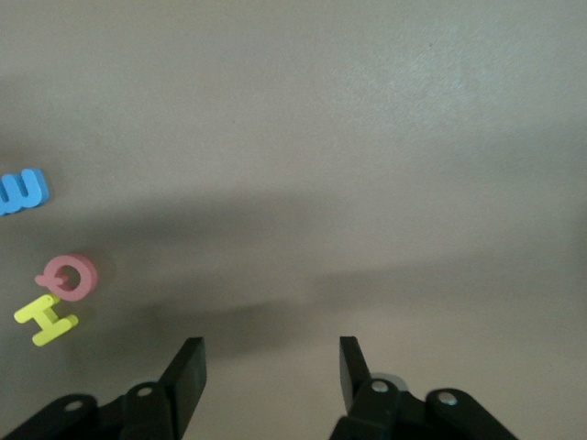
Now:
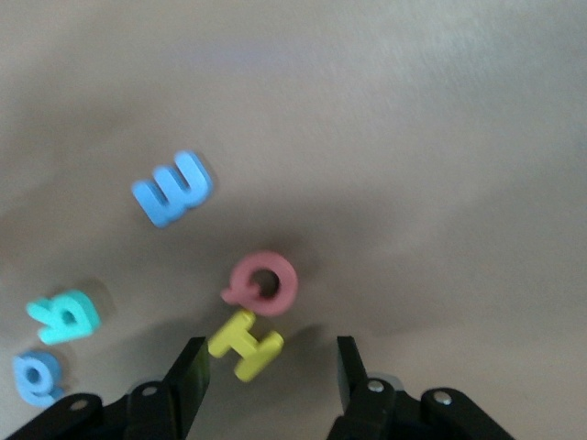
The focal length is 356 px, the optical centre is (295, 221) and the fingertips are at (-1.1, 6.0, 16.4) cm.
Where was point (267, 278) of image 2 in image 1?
[72, 274]
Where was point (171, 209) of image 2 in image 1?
[9, 205]
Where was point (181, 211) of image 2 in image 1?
[17, 208]
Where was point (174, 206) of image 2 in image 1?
[13, 204]
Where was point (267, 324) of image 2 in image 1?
[67, 306]
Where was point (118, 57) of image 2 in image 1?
out of view
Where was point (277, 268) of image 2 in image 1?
[81, 268]
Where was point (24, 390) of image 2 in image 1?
out of view
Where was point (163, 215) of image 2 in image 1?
[3, 208]
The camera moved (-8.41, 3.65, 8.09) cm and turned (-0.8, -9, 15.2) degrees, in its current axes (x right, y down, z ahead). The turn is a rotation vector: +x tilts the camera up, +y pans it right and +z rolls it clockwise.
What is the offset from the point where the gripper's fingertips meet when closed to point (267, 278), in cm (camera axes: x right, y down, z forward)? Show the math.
Match in image 1: (72, 274)
Lens distortion: small
Without the rotation = (72, 274) rotated by (0.8, 9, -15.2) degrees = (162, 310)
Disparity in x = 162 - 267 = -105 px
Pixels from centre = 162 - 295 = -133 px
Depth = (focal length * move right - pixels from centre * move ahead) / disparity = (356 * (-8.41) - (-133) * 8.09) / (-105) = (-2993.96 - (-1075.97)) / (-105) = -1917.99 / (-105) = 18.3 cm
Right of the camera = (x - centre x) * depth / focal length = (267 - 295) * 18.3 / 356 = -1.4 cm
Down from the camera = (y - centre y) * depth / focal length = (278 - 221) * 18.3 / 356 = 2.9 cm
Offset = (right, down, depth) - fingertips = (-1.4, 2.9, 18.3) - (-1.1, 6.0, 16.4) = (-0.3, -3.1, 1.9) cm
If I closed now, would that point be between the fingertips? no
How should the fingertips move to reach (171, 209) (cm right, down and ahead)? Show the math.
Match in image 1: (9, 205)
Lens distortion: small
Without the rotation = (9, 205) rotated by (0.8, 9, -15.2) degrees = (95, 263)
Disparity in x = 95 - 171 = -76 px
Pixels from centre = 95 - 295 = -200 px
Depth = (focal length * move right - pixels from centre * move ahead) / disparity = (356 * (-8.41) - (-200) * 8.09) / (-76) = (-2993.96 - (-1618)) / (-76) = -1375.96 / (-76) = 18.1 cm
Right of the camera = (x - centre x) * depth / focal length = (171 - 295) * 18.1 / 356 = -6.3 cm
Down from the camera = (y - centre y) * depth / focal length = (209 - 221) * 18.1 / 356 = -0.6 cm
Offset = (right, down, depth) - fingertips = (-6.3, -0.6, 18.1) - (-1.1, 6.0, 16.4) = (-5.2, -6.6, 1.7) cm
If I closed now, would that point be between the fingertips? no
